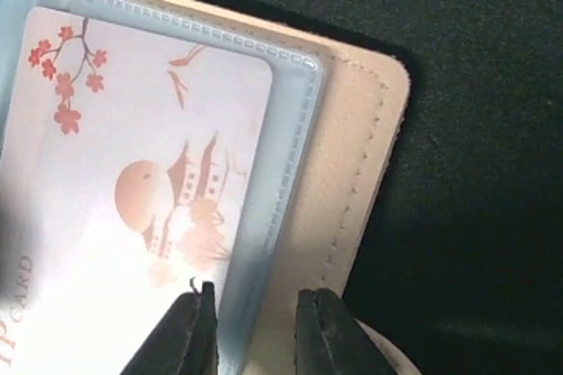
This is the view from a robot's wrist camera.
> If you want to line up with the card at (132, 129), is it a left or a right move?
For the card at (132, 129), it's left.
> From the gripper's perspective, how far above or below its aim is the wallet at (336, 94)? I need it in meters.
Jog 0.033 m up.
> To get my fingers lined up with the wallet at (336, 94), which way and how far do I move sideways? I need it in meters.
From here, 0.012 m right.
